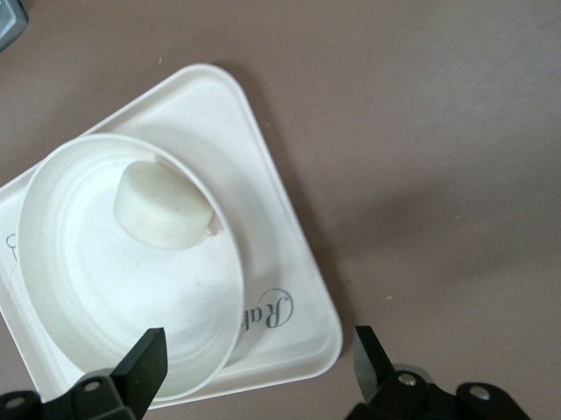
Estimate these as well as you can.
[request] Which one is less deep in the scene, the surface at (196, 143) or the surface at (493, 214)?
A) the surface at (493, 214)
B) the surface at (196, 143)
[reply] A
[request] I'd like the distance from the camera to the surface at (475, 273).
A) 8 inches
B) 4 inches
C) 16 inches
[reply] A
[request] Work out how far the surface at (421, 402) is from the camera's viewpoint. No need to be exact.
[reply] 4 inches
[request] What distance separates the surface at (476, 47) from the surface at (388, 282)?
A) 6 inches
B) 12 inches
[reply] A
[request] Let me know the depth of the surface at (476, 47).
A) 7 inches
B) 5 inches
[reply] A
[request] From this vantage point, how far off is the surface at (388, 282)?
A) 16 inches
B) 8 inches
C) 2 inches
D) 5 inches
[reply] B
